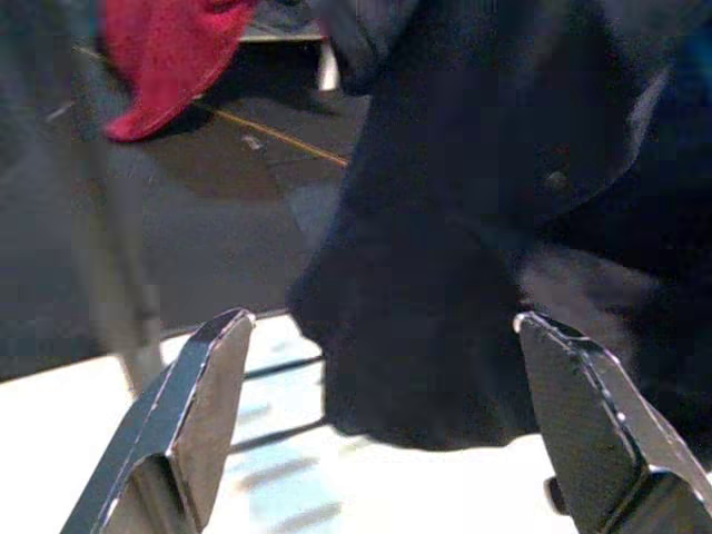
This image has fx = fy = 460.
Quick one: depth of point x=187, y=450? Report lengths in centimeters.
7.1 centimeters.
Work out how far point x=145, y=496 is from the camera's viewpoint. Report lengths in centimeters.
6.6 centimeters.
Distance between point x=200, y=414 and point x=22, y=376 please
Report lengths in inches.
37.9 inches.
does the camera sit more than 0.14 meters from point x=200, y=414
No.
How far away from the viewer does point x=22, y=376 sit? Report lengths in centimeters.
82.2 centimeters.
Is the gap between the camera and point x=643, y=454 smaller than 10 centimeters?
Yes.
